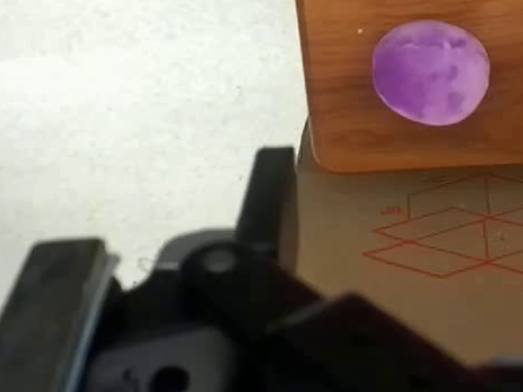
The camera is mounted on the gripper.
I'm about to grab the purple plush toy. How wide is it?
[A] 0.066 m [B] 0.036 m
[A]
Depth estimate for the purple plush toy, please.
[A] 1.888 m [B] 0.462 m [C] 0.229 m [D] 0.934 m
[B]
